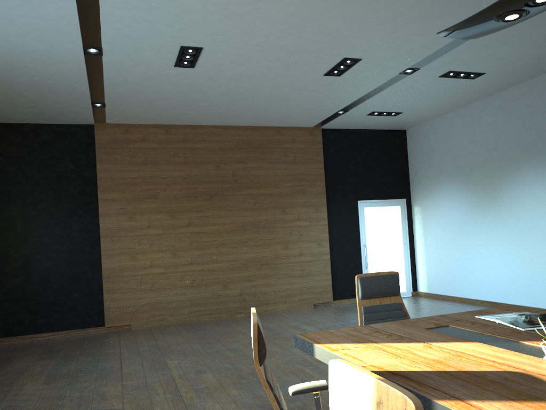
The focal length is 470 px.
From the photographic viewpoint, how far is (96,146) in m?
8.39

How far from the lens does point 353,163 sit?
10137 mm

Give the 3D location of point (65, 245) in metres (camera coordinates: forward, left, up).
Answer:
(8.24, 3.62, -0.33)

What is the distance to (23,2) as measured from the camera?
4244 mm

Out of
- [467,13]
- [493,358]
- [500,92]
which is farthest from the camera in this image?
[500,92]

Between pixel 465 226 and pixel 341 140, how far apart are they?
3.06m

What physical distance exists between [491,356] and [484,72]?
19.2ft

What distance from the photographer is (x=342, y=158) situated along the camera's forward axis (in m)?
10.1

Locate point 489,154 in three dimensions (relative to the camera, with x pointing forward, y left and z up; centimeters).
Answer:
(832, -382, 128)

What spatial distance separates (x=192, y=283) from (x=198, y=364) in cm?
324

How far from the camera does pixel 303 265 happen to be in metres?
9.55

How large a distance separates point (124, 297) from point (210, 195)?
2.44 m

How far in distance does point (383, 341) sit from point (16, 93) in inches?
246

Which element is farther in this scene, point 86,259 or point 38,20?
point 86,259

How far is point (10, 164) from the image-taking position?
8.03 metres

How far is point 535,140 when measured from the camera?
7428mm

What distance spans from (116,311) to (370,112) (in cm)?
590

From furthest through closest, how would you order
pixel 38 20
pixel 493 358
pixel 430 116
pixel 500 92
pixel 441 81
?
pixel 430 116 → pixel 500 92 → pixel 441 81 → pixel 38 20 → pixel 493 358

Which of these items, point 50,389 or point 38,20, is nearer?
point 38,20

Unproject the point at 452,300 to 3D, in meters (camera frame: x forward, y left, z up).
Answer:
(9.38, -3.57, -1.47)

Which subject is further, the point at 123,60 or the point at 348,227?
the point at 348,227

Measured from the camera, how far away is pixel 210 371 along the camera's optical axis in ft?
17.6

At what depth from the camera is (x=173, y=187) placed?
346 inches
